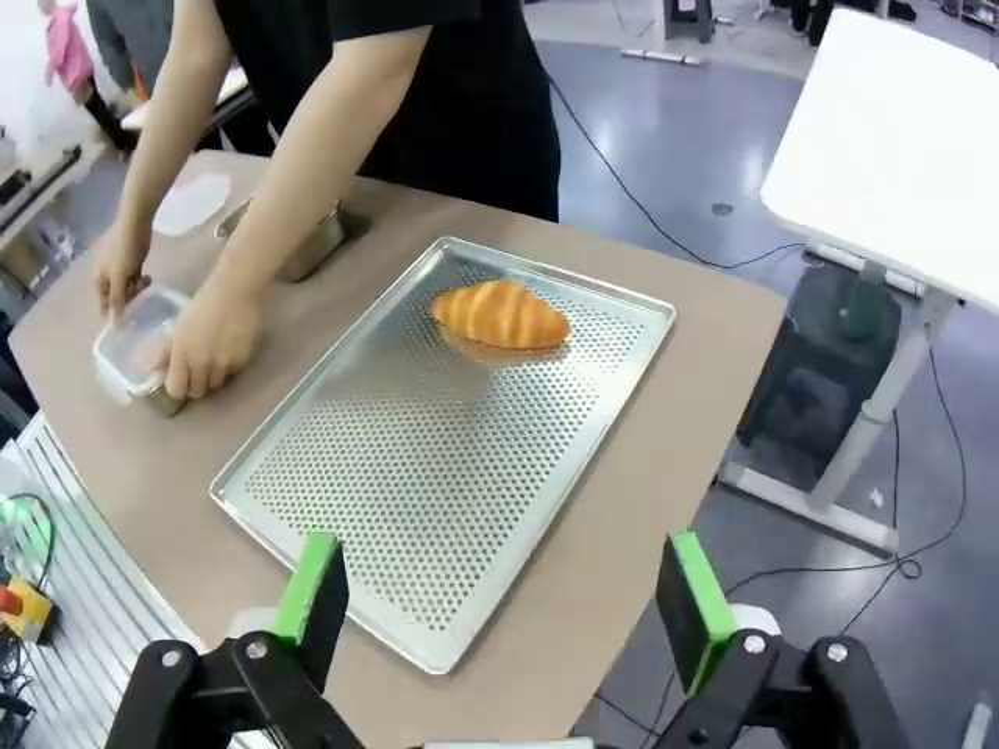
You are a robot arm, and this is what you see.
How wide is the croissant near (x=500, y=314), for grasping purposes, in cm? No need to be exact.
7

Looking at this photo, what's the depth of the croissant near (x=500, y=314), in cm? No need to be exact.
54

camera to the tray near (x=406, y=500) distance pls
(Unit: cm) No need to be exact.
48

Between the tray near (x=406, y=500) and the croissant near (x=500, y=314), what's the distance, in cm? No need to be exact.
19

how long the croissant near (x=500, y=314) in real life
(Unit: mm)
136

